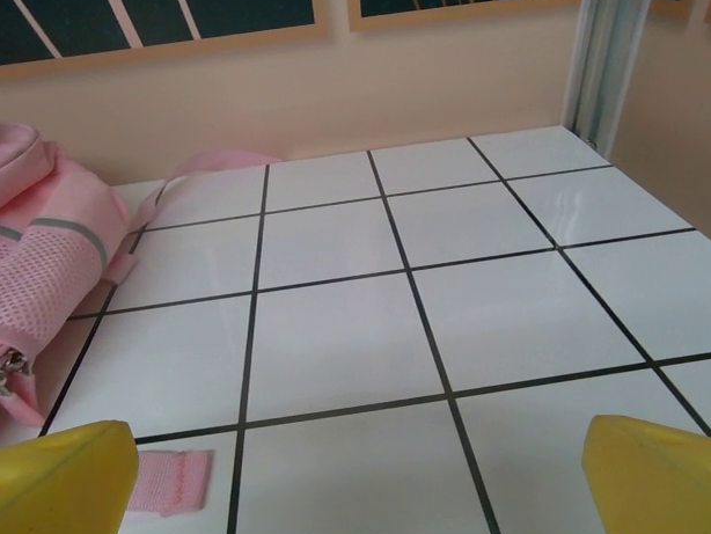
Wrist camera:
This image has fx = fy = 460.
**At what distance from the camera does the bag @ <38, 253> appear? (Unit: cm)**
24.4 centimeters.

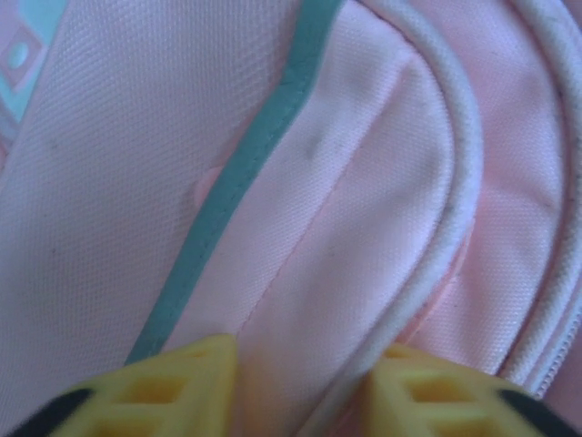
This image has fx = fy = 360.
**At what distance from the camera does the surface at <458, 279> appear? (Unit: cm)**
8.7 centimeters.

